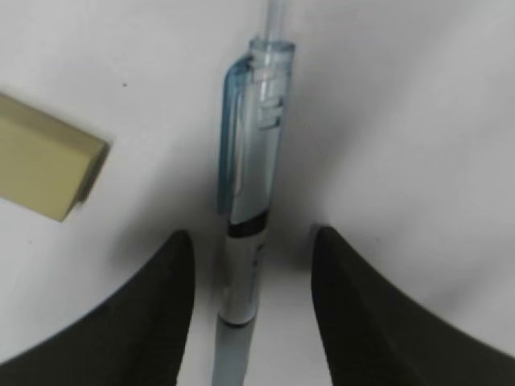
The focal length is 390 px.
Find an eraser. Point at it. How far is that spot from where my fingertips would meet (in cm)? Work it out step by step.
Where the fingertips would meet: at (255, 261), depth ≈ 12.1 cm
Eraser: at (44, 169), depth ≈ 9.0 cm
Ahead = object depth − fingertip depth = 9.0 − 12.1 = -3.1 cm
Right of the fingertips ≈ -4.7 cm
Down from the fingertips ≈ -2.7 cm
Distance = √(ahead² + right² + down²) = √((-3.1)² + (-4.7)² + (-2.7)²) = 6.2 cm
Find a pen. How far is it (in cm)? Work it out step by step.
Position in the image: (250, 194)
Edge pixels: (217, 188), (270, 196)
Size in the image = √((270 − 217)² + (196 − 188)²) = 54 px
True size ≈ 1.3 cm
Depth = focal length × true size / size in the image = 390 × 1.3 / 54 = 9.4 cm
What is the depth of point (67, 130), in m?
0.09
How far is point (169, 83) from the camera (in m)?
0.09
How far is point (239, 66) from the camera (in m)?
0.09
